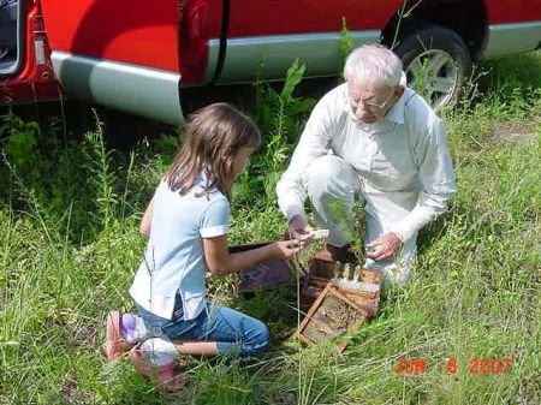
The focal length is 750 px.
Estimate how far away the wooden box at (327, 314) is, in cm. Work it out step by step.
Edge pixels: (344, 295), (308, 345)
Physical size: about 24.2 cm
Apparent size = sqrt((344 - 308)^2 + (345 - 295)^2) = 62 px
Depth = focal length * physical size / apparent size = 750 * 24.2 / 62 = 292.7 cm
